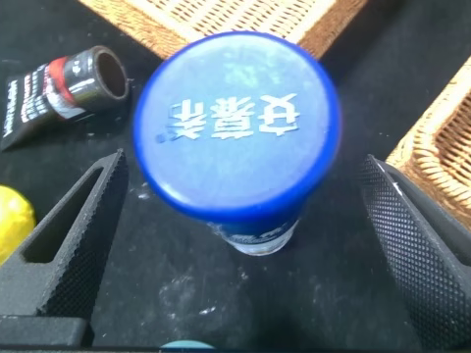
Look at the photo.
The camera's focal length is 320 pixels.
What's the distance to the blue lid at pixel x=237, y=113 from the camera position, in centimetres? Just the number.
7.4

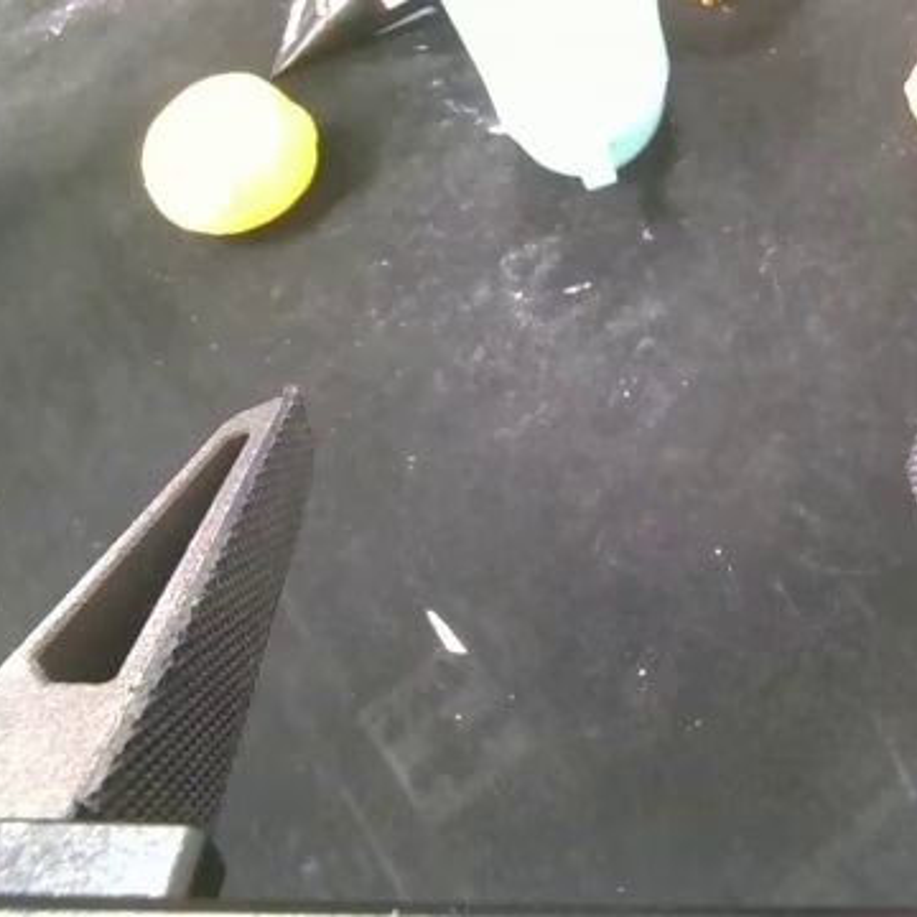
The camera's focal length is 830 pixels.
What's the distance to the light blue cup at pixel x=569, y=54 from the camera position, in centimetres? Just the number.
30.3

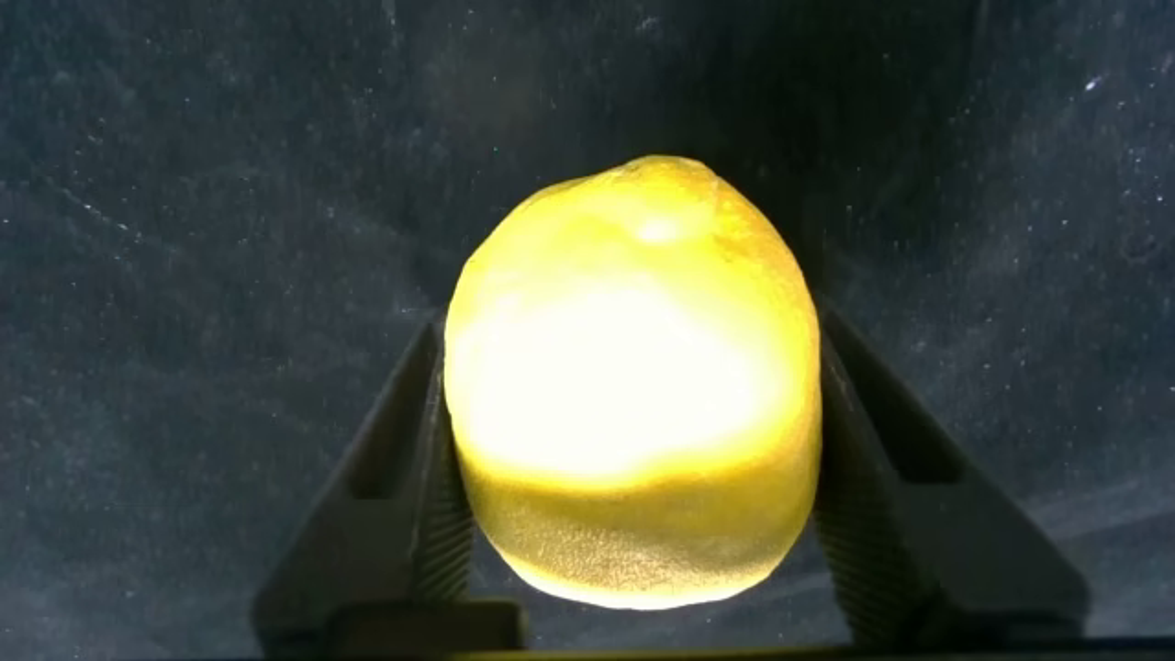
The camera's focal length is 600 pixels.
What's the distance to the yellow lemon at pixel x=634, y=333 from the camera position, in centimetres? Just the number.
7.8

